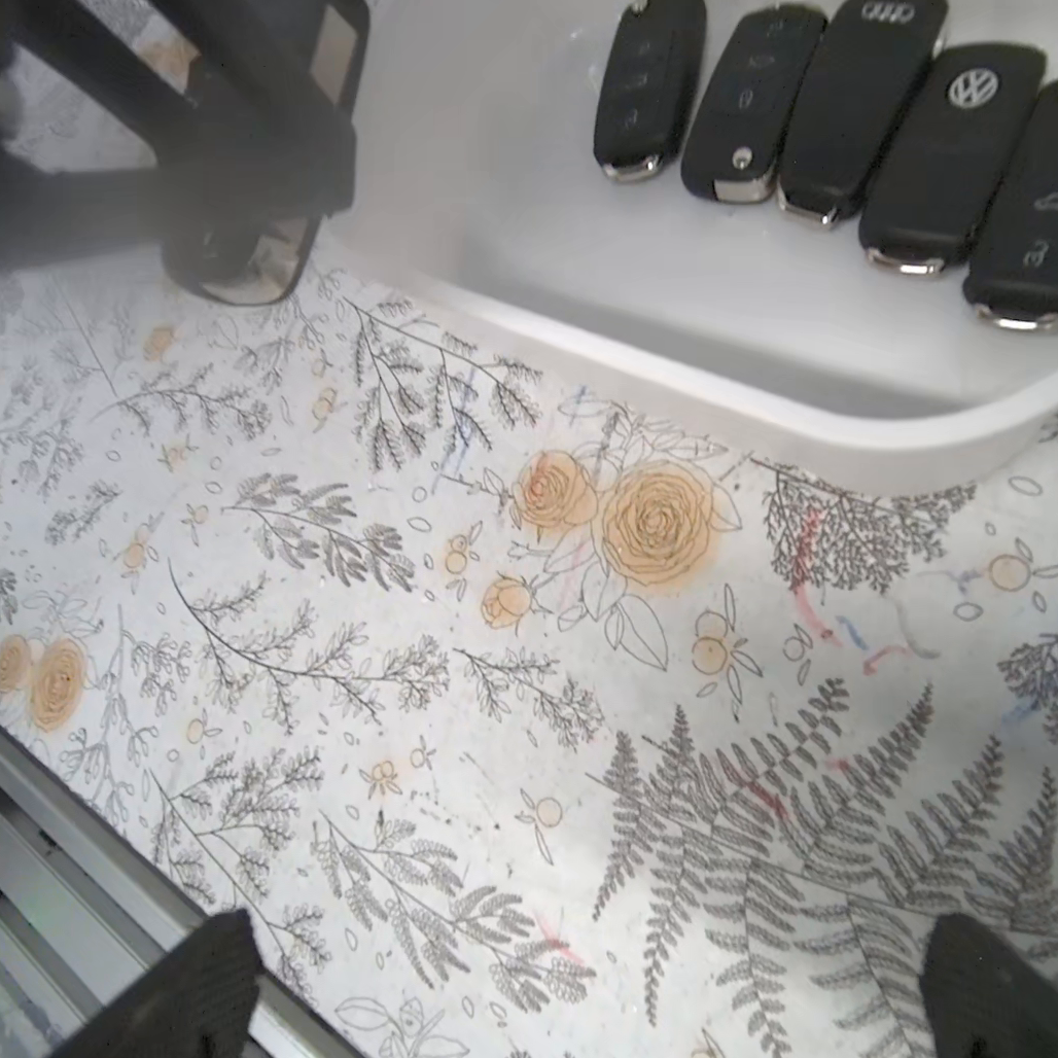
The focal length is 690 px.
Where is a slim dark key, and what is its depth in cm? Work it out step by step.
Pixel: (951, 148)
Endpoints: (897, 130), (1001, 177)
Apparent span = sqrt((1001 - 897)**2 + (177 - 130)**2) = 114 px
Actual span ~ 3.2 cm
Depth = focal length * actual span / apparent span = 690 * 3.2 / 114 = 19.4 cm
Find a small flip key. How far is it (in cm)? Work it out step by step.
Pixel: (766, 58)
Endpoints: (719, 199), (781, 5)
Apparent span = sqrt((781 - 719)**2 + (199 - 5)**2) = 204 px
Actual span ~ 6.6 cm
Depth = focal length * actual span / apparent span = 690 * 6.6 / 204 = 22.3 cm
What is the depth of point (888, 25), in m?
0.207
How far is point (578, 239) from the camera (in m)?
0.259
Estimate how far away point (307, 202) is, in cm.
13.2
